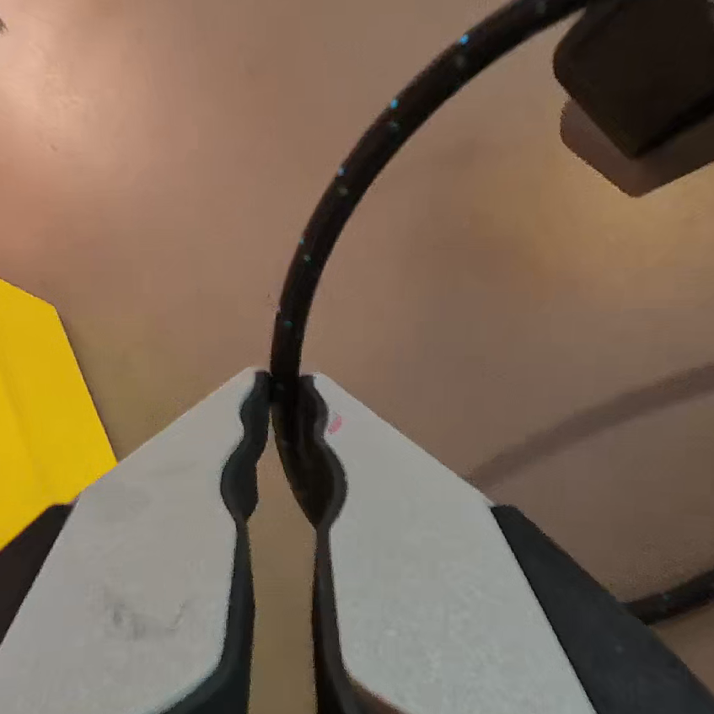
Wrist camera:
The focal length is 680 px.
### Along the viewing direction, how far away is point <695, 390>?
roughly 19.6 centimeters

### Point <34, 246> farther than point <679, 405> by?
roughly 11.7 centimeters

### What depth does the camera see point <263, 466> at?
roughly 24.2 centimeters

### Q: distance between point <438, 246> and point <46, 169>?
roughly 20.1 centimeters

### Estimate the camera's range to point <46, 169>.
roughly 32.1 centimeters

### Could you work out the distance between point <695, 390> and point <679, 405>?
roughly 0.6 centimeters

